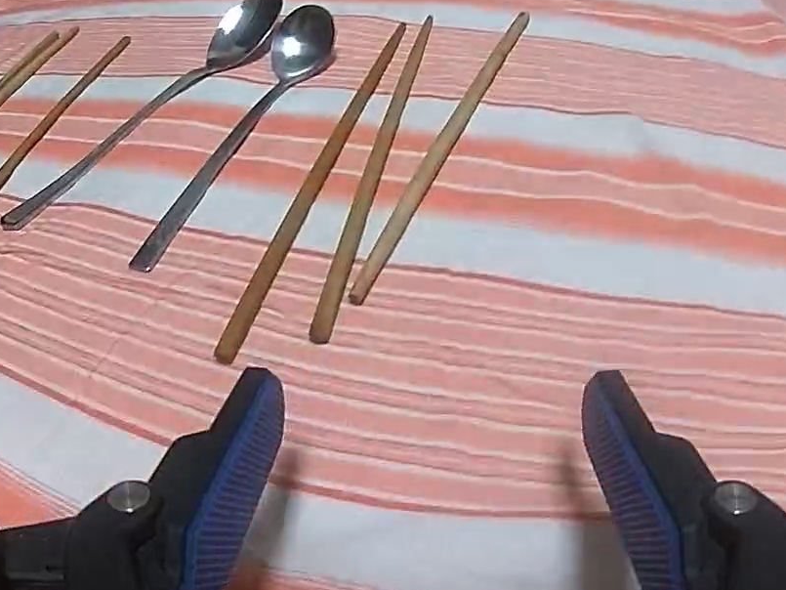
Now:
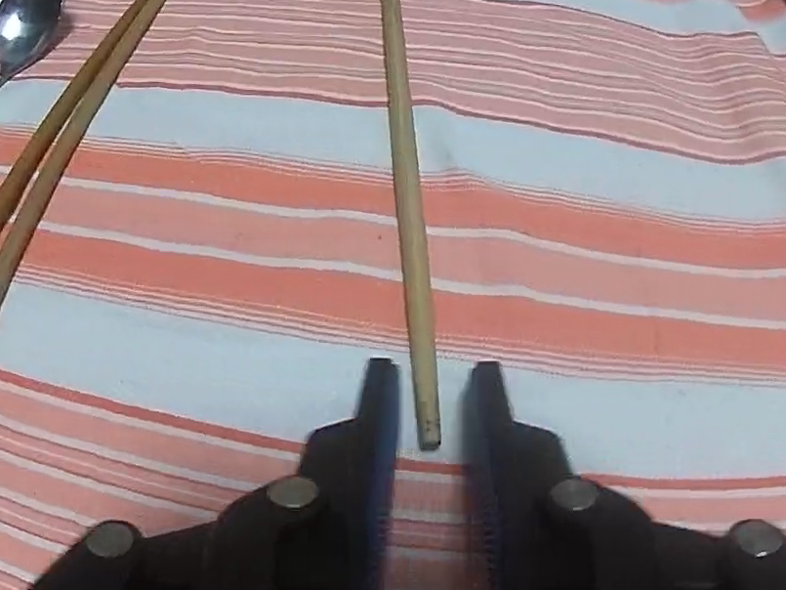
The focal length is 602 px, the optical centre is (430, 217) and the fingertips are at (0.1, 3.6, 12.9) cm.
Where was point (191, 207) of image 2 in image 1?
[480, 166]
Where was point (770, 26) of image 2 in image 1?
out of view
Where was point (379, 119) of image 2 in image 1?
[588, 122]
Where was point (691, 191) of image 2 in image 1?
out of view
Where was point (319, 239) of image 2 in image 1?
[567, 185]
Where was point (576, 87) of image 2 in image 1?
[716, 109]
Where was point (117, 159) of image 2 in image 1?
[416, 138]
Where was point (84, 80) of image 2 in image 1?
[368, 90]
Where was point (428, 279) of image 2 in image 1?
[644, 209]
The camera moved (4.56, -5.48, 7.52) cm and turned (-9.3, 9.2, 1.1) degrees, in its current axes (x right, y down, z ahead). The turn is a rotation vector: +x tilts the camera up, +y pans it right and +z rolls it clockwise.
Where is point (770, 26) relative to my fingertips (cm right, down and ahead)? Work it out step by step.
Same point in image 1: out of view, so can't triangulate
Depth by eye ≈ 24.2 cm
Right of the camera ≈ 16.2 cm
Down from the camera ≈ -9.0 cm
From the fingertips = (right, down, depth) - fingertips = (16.2, -9.0, 24.2) - (0.1, 3.6, 12.9) = (16.1, -12.6, 11.3) cm
Is that point where the fingertips would close? no
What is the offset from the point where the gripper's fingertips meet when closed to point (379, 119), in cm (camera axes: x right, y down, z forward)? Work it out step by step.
Same point in image 1: (588, 122)
Lens distortion: too large to triangulate
Depth by eye ≈ 18.2 cm
Right of the camera = (x - centre x) * depth / focal length = (379 - 430) * 18.2 / 602 = -1.5 cm
Down from the camera = (y - centre y) * depth / focal length = (119 - 217) * 18.2 / 602 = -3.0 cm
From the fingertips = (right, down, depth) - fingertips = (-1.5, -3.0, 18.2) - (0.1, 3.6, 12.9) = (-1.6, -6.6, 5.3) cm
Is that point where the fingertips would close? no
